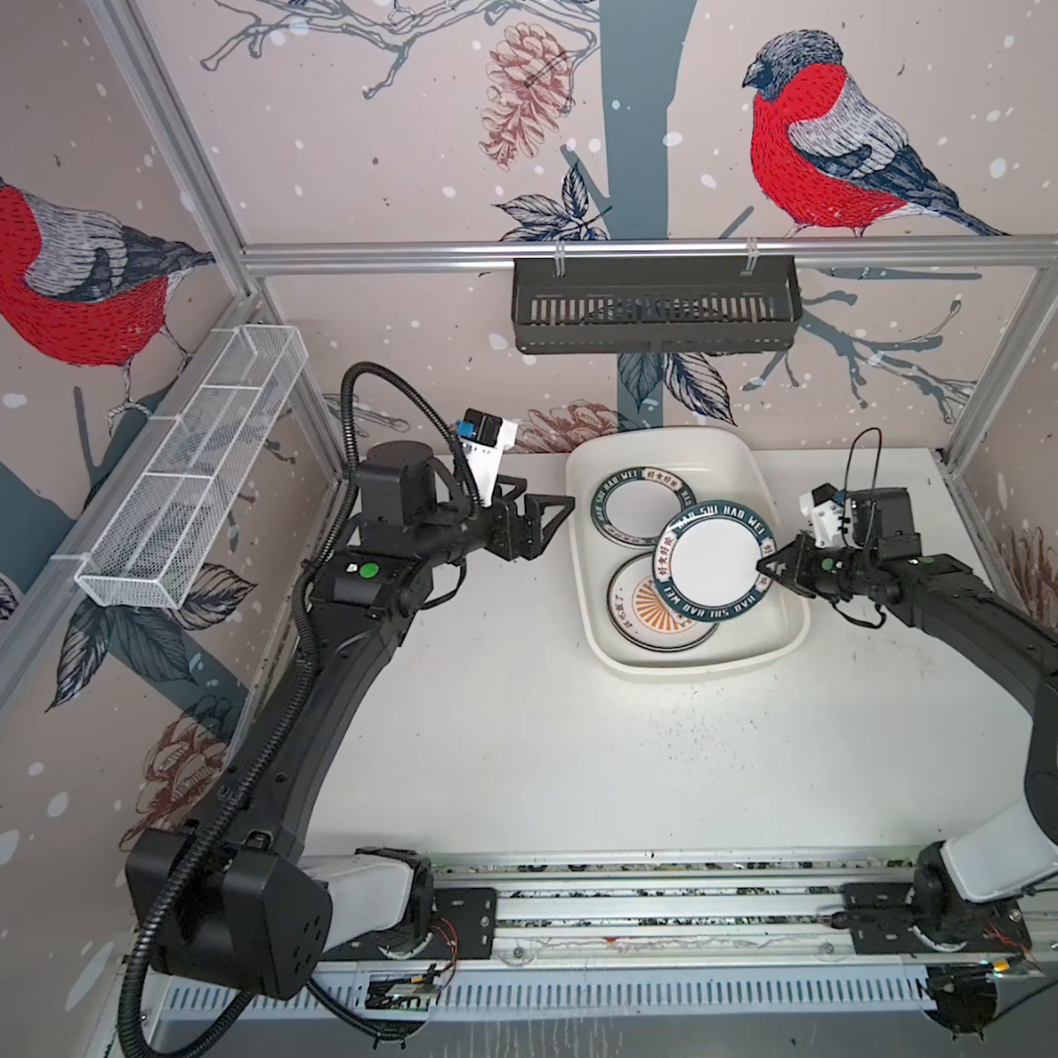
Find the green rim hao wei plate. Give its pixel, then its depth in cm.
(631, 504), 115.9 cm
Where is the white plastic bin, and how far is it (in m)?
(672, 529), 0.959 m
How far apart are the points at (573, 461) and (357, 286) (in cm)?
43.7
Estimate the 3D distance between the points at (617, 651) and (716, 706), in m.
0.164
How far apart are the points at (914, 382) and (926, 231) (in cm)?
28.4
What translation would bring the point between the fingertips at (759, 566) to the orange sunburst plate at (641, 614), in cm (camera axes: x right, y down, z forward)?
-16.1, 8.2, 9.6
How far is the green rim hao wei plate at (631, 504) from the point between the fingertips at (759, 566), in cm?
32.3
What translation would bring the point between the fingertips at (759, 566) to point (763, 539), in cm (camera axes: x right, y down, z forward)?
0.7, -3.7, 0.9
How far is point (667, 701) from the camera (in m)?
0.928
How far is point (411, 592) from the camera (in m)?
0.547
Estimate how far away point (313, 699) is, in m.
0.463
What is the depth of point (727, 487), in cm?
116.2
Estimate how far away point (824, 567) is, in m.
0.791
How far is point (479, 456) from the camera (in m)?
0.647
